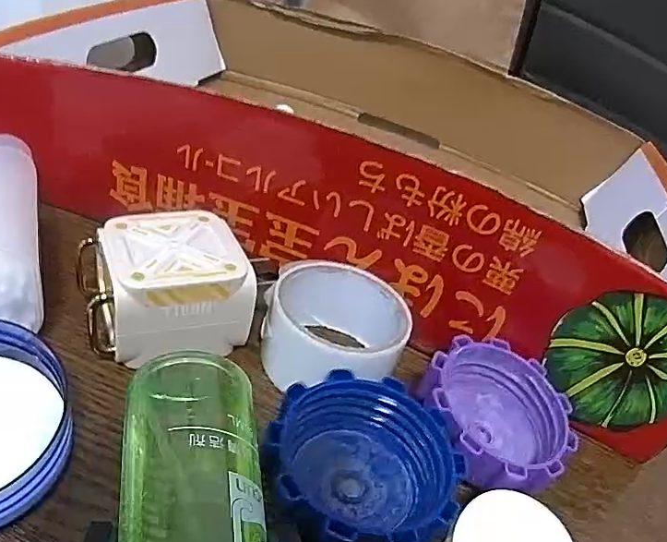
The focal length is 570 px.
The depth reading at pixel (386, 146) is 166 millimetres.
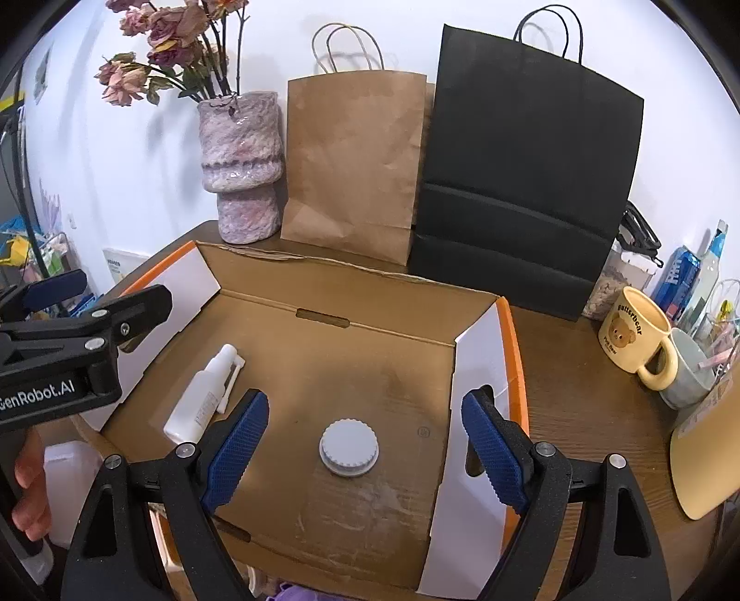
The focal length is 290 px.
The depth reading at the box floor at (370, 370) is 243 millimetres.
